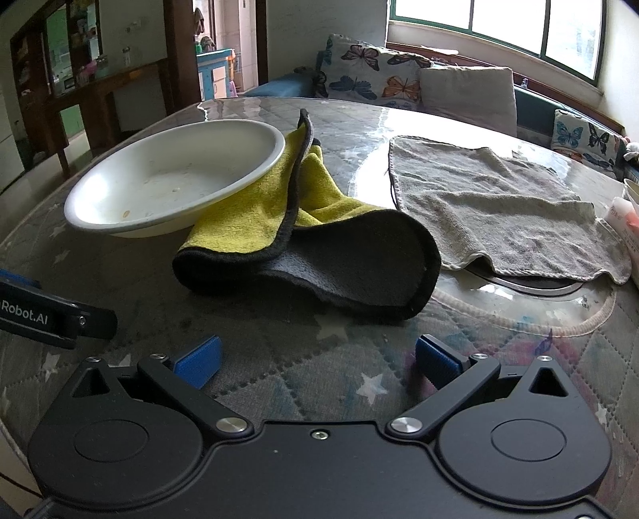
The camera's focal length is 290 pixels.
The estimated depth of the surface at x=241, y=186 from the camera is 0.196 metres.
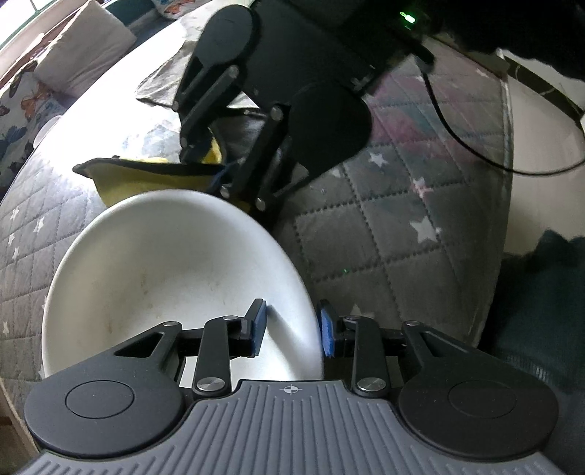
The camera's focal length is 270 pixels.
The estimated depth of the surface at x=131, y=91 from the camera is 0.327 metres.
